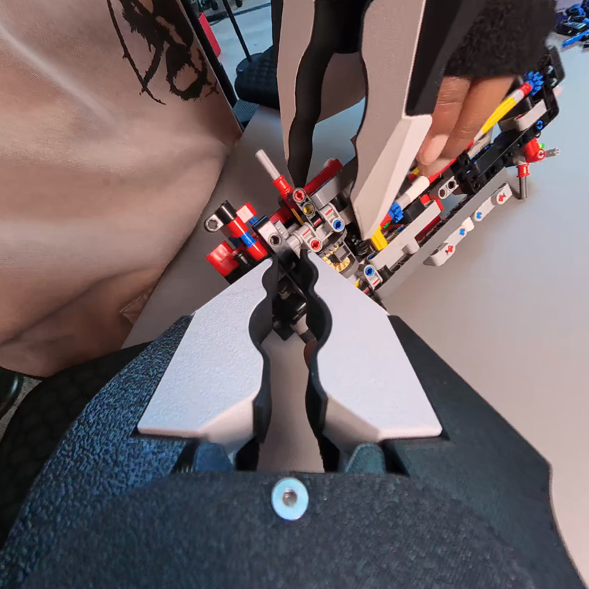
Q: Work out how much farther the spot at pixel (48, 82) lies from the camera than the spot at pixel (547, 18) does. [inches] Digits only.
A: 3.9
